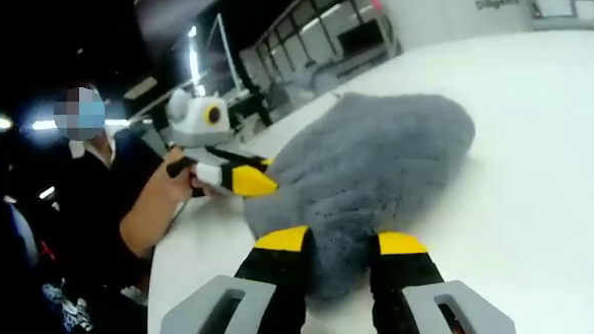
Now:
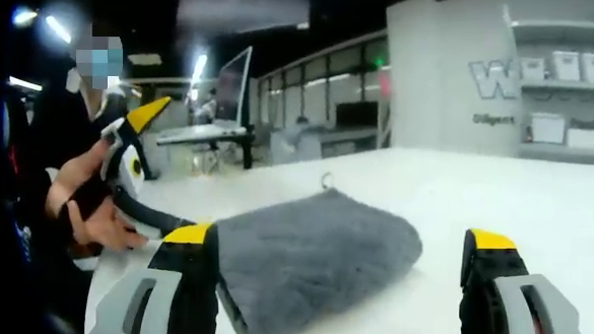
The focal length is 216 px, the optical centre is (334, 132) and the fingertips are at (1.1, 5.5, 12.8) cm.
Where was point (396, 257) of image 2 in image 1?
[446, 140]
